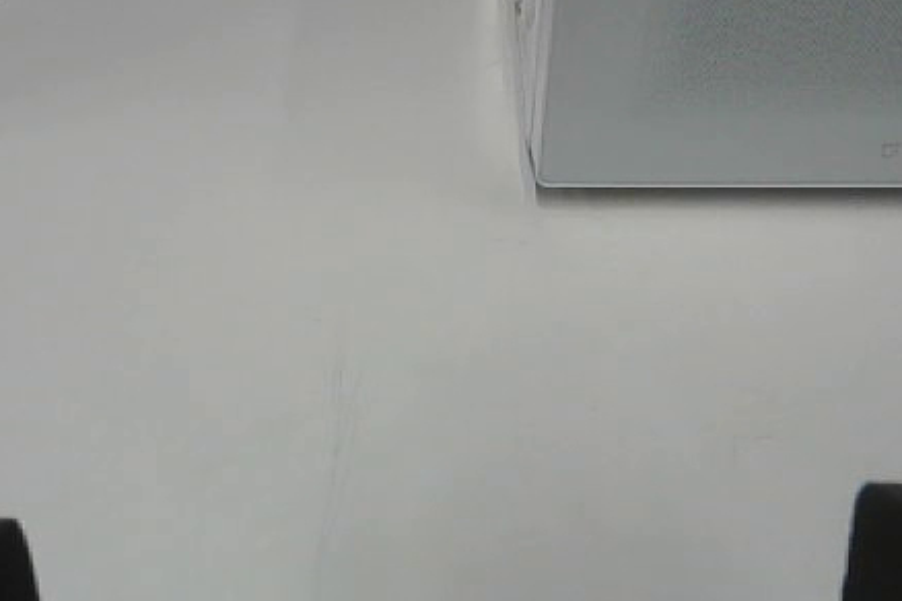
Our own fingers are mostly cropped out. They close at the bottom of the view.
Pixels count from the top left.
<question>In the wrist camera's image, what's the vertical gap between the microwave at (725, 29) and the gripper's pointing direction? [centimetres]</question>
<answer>Up by 3.5 cm.</answer>
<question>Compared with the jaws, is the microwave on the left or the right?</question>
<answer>Right.</answer>
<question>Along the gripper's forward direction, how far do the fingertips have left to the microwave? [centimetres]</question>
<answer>35.8 cm.</answer>
